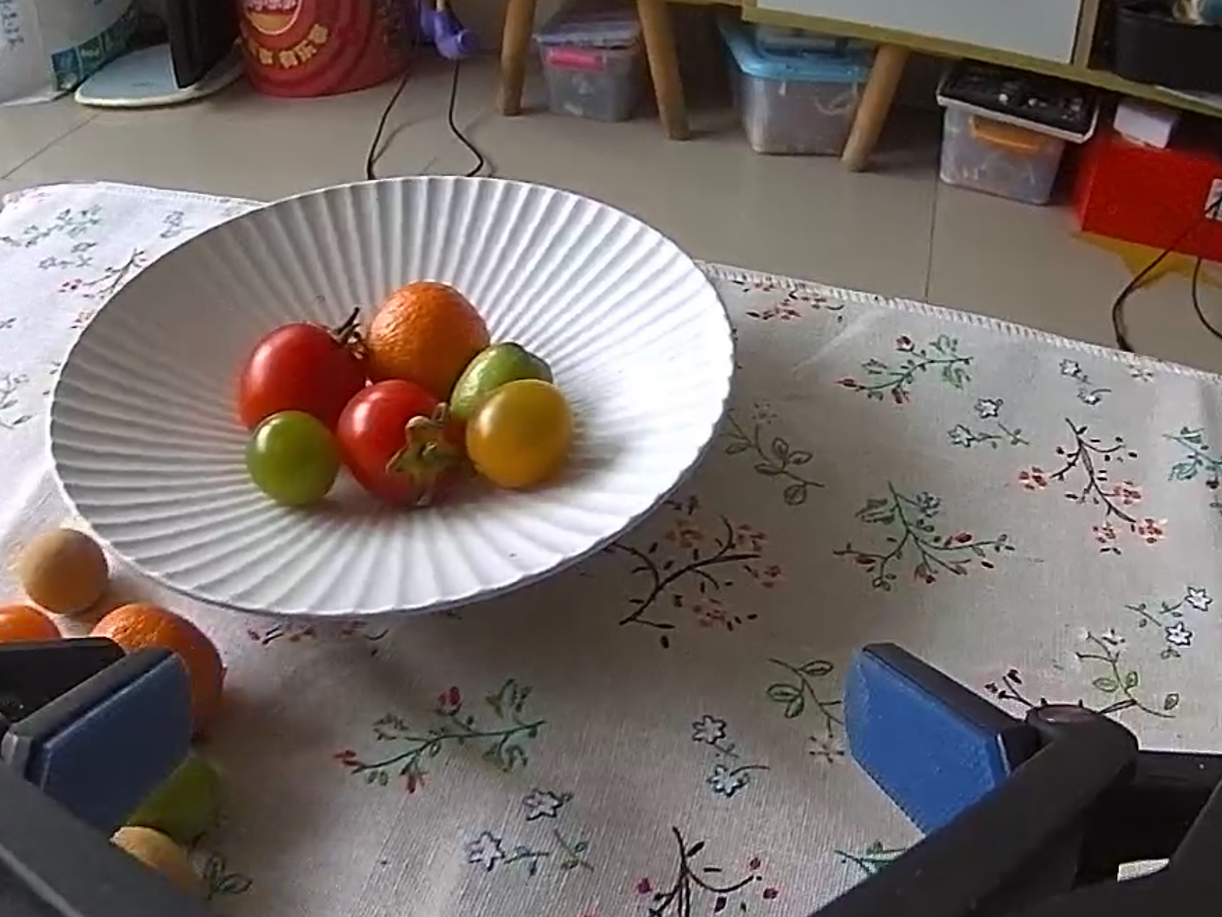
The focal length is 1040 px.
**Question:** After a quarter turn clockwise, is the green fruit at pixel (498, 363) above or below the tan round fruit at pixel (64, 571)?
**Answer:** Below

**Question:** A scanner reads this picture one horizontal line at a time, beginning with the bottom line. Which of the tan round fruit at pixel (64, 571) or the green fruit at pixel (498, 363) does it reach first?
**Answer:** The tan round fruit

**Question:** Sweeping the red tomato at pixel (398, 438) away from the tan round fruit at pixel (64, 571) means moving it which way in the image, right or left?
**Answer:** Right

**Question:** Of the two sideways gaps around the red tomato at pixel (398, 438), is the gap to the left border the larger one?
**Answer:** No

